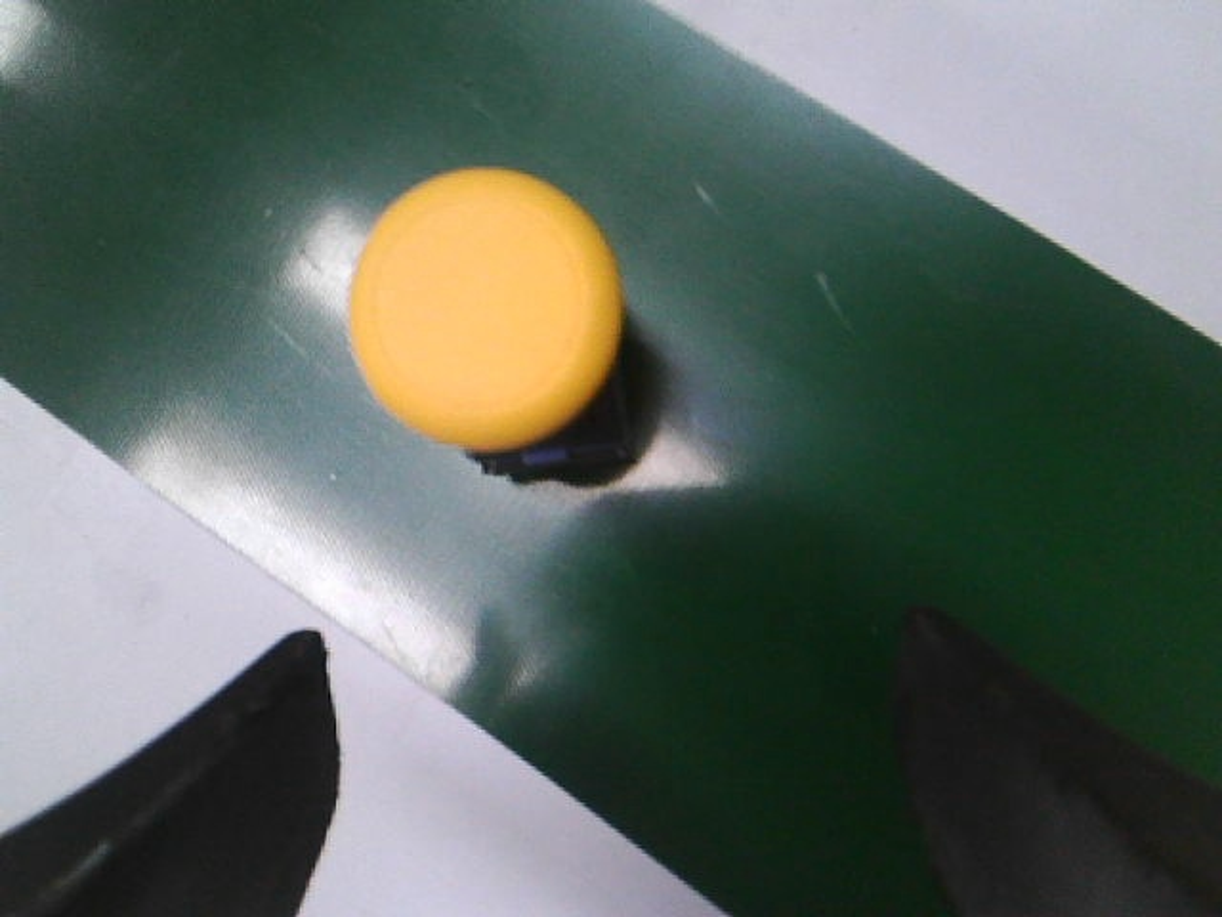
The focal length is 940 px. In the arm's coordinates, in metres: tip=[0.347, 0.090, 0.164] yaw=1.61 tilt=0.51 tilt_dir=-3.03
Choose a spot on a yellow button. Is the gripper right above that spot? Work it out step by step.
Yellow button: pixel (485, 287)
Spot straight below the gripper: (643, 646)
Error right in the picture ~ -0.018 m
Error up in the picture ~ 0.054 m
Picture right, in the arm's axes = (cos(yaw), sin(yaw)) = (cos(1.61), sin(1.61)) = (-0.039, 0.999)
Picture up, in the arm's axes = (-sin(yaw), cos(yaw)) = (-0.999, -0.039)
Move = error right * picture right + error up * picture up = -0.018 * (-0.039, 0.999) + 0.054 * (-0.999, -0.039) = (-0.053, -0.020) m
Target = tip + move = (0.347, 0.090) + (-0.053, -0.020) = (0.294, 0.070) m
Length of the move = sqrt((-0.053)**2 + (-0.020)**2) = 0.057 m
Lined up (within 0.02 m)? 0.057 >= 0.02, so no
